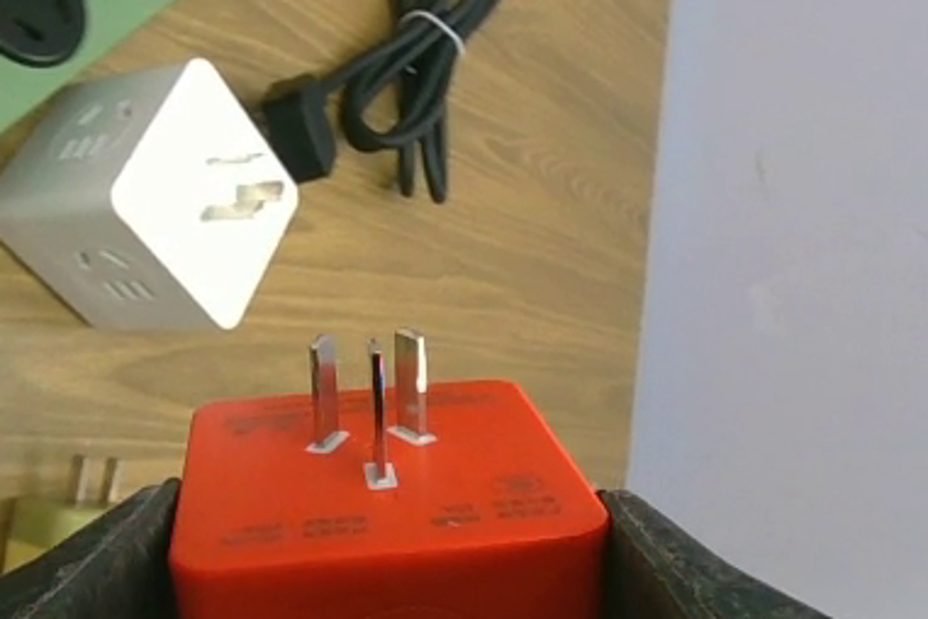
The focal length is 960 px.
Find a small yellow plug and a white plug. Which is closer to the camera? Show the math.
Small yellow plug: at (47, 515), depth ≈ 29.1 cm
White plug: at (149, 203), depth ≈ 26.1 cm
Compare the depths: 26.1 < 29.1
Closer: white plug
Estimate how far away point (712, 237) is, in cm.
78.1
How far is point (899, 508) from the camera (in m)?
0.703
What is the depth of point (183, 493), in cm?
13.8
